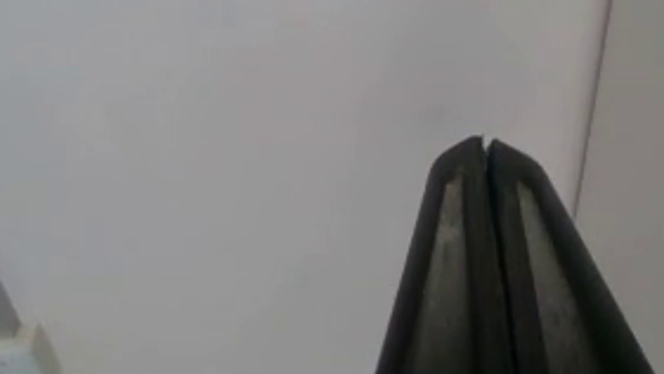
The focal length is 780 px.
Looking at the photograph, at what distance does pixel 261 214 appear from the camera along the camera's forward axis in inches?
26.58

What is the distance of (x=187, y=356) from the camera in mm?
789

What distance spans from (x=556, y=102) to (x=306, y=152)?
20.8 centimetres

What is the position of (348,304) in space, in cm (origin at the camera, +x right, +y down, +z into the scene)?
(1.7, 11.4, 74.6)

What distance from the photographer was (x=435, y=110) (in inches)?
24.06

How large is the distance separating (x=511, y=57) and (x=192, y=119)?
0.252m

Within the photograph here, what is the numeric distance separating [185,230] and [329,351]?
20.8 centimetres

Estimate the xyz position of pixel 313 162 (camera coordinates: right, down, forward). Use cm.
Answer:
(-1.4, -2.0, 64.3)

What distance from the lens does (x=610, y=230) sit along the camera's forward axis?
0.578 metres

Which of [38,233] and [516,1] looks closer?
[516,1]

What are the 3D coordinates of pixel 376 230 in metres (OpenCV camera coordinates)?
(0.041, 0.039, 0.688)

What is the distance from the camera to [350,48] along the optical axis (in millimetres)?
580

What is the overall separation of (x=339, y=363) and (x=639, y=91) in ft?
1.446

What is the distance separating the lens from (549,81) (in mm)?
595

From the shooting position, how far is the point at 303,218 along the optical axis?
679mm

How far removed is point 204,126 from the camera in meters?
0.621

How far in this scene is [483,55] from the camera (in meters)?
0.581

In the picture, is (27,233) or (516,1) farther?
(27,233)

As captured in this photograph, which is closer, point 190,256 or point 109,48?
point 109,48

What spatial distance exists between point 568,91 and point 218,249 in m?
0.333

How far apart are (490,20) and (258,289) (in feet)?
1.093
